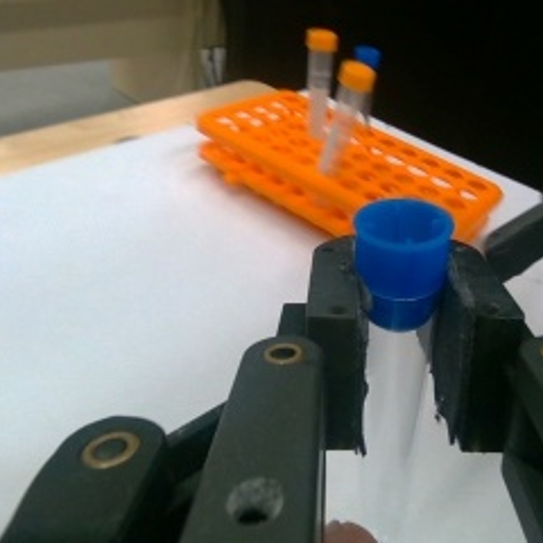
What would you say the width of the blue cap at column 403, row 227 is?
In reality, the blue cap at column 403, row 227 is 1.8 centimetres wide.

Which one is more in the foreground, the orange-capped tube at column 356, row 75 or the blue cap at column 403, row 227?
Between the orange-capped tube at column 356, row 75 and the blue cap at column 403, row 227, the one closer to the camera is the blue cap.

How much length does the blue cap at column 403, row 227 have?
The longest visible dimension of the blue cap at column 403, row 227 is 2.8 centimetres.

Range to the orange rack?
Along the camera's viewing axis, the orange rack is 38.8 centimetres out.

